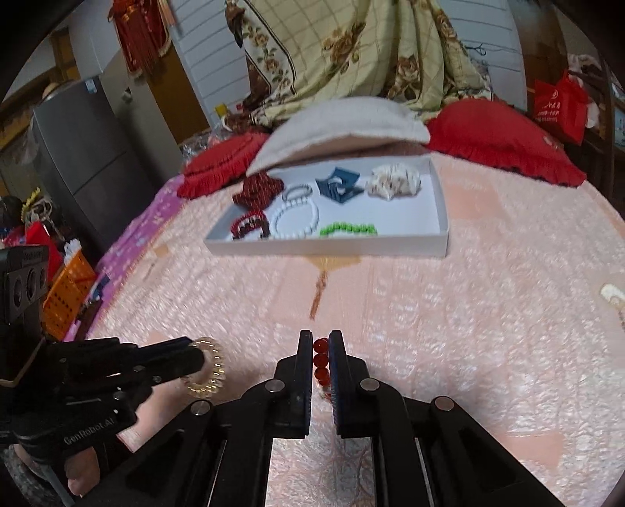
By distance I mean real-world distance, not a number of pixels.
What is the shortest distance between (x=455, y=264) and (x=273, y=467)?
10.00 inches

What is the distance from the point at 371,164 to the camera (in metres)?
0.375

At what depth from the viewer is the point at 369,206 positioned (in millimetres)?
328

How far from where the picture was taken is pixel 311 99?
0.802 metres

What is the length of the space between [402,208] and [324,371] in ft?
0.861

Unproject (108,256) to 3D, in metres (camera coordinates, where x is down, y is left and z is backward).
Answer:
(-0.073, 0.732, -0.621)

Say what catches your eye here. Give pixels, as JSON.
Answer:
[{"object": "red bead bracelet", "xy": [321, 363]}]

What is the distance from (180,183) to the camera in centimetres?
80.4

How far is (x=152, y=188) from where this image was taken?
4.487 ft

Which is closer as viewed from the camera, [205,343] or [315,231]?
[205,343]

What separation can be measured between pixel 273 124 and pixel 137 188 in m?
1.112

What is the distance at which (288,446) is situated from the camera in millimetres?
152

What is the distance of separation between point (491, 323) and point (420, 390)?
0.089 m

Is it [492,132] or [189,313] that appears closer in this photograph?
[189,313]

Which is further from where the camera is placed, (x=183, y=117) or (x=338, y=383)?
(x=183, y=117)

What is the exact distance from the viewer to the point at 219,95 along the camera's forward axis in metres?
0.999

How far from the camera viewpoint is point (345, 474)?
128 millimetres

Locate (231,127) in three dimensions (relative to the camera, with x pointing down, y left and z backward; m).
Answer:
(-0.680, 0.376, -0.896)
